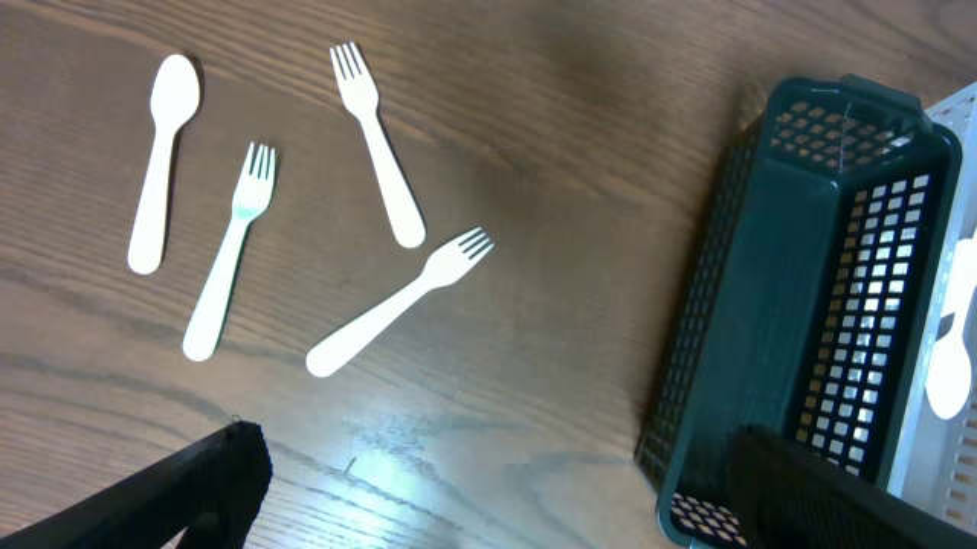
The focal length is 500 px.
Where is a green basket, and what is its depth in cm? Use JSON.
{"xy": [796, 348], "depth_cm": 37.9}
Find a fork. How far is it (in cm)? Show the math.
Location: (452, 260)
Endpoints: (312, 372), (486, 234)
Span in pixels = sqrt((486 - 312)**2 + (372 - 234)**2) = 222 px
Real span ~ 16.1 cm
Depth = focal length * real span / span in pixels = 500 * 16.1 / 222 = 36.3 cm
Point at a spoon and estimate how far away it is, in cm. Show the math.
Location: (174, 99)
Endpoints: (133, 270), (185, 57)
Span in pixels = sqrt((185 - 133)**2 + (270 - 57)**2) = 219 px
Real span ~ 16.3 cm
Depth = focal length * real span / span in pixels = 500 * 16.3 / 219 = 37.2 cm
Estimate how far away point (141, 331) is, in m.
0.35
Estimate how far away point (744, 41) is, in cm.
40.1
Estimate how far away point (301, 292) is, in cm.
36.2
